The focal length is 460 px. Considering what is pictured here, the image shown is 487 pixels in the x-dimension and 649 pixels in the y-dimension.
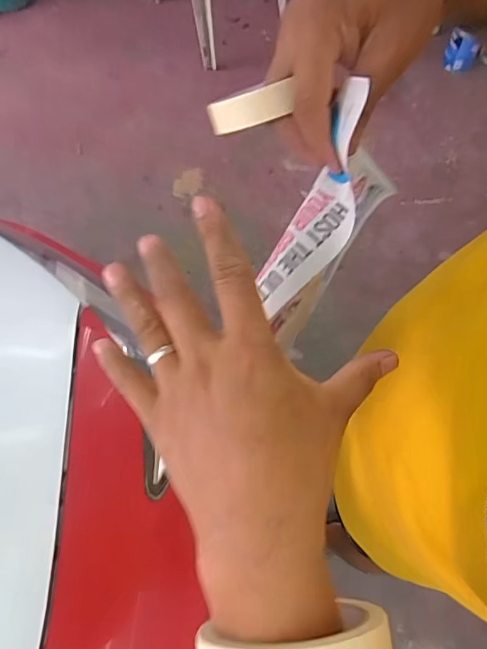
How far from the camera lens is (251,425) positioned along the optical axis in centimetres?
21.2

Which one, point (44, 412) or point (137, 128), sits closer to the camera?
point (44, 412)

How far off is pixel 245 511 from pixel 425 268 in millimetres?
1535

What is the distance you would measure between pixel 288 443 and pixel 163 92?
6.658 ft

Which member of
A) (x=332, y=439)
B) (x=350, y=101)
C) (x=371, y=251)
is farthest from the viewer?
(x=371, y=251)

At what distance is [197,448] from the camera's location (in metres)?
0.221

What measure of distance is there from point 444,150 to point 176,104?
41.01 inches

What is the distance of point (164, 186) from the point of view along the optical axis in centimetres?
173.5

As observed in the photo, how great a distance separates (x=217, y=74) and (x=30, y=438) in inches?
64.89

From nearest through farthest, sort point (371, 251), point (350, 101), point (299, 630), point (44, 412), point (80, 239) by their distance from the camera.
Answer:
point (299, 630) → point (350, 101) → point (44, 412) → point (371, 251) → point (80, 239)

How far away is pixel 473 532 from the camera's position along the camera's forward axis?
26.2 centimetres

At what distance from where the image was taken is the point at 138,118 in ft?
5.846

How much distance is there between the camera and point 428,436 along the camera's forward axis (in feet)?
1.010

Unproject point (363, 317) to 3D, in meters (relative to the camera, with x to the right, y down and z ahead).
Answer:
(0.375, -0.010, 1.436)

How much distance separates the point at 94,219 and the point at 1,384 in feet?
3.562

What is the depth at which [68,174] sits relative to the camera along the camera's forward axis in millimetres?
1849

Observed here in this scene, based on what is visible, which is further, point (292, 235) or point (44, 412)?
point (44, 412)

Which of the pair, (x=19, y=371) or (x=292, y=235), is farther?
(x=19, y=371)

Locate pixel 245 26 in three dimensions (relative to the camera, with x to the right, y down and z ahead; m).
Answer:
(0.015, -1.152, 2.026)

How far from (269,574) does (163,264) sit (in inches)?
6.75

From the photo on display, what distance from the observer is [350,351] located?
138.4 cm

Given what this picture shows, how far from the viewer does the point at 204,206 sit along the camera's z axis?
256 millimetres

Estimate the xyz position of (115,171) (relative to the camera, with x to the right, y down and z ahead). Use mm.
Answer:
(-436, -505, 1695)
